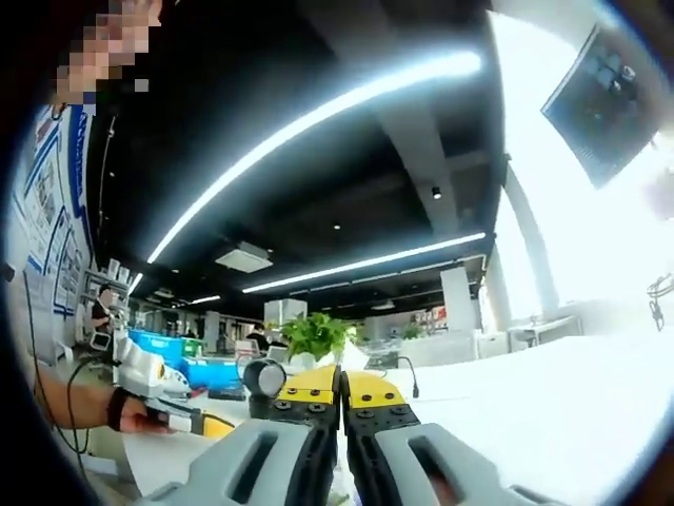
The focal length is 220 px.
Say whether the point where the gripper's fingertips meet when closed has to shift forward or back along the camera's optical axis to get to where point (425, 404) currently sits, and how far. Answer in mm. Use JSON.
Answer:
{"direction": "forward", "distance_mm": 289}

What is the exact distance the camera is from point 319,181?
2713 millimetres

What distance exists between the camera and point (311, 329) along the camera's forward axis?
93.3 centimetres

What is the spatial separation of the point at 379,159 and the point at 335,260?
2524mm

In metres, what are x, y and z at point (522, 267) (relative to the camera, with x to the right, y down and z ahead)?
(2.332, 0.092, 2.357)

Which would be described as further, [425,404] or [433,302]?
[433,302]

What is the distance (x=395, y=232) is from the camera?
379.1 cm

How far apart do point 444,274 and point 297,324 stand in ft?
16.61

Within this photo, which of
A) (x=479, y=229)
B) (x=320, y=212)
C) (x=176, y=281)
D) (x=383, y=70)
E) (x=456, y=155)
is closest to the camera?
(x=383, y=70)

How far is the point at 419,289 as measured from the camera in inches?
211.67

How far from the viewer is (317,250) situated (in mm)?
4186

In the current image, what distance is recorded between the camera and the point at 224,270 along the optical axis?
4.56 m

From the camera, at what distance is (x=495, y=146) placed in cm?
211.7

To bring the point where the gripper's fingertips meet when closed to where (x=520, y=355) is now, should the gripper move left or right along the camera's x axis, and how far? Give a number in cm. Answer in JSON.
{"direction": "right", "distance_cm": 68.9}

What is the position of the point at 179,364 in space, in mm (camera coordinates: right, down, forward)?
(-559, 340, 513)

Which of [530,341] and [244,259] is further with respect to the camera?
[244,259]

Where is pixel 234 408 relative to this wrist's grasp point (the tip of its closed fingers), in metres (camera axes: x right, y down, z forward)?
(-0.280, 0.289, 0.255)

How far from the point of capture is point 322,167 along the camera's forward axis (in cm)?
250.1

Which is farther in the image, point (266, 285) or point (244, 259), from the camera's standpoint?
point (266, 285)

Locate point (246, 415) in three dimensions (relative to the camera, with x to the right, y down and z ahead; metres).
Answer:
(-0.219, 0.330, 0.352)

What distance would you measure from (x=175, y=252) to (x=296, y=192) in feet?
10.83

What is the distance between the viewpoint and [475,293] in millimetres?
5265

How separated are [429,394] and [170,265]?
19.358 ft

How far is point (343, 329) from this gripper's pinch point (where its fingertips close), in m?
0.88

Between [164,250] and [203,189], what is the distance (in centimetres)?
235.0

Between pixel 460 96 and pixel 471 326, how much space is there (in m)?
4.78

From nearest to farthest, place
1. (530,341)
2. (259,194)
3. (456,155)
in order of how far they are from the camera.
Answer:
(530,341) < (456,155) < (259,194)
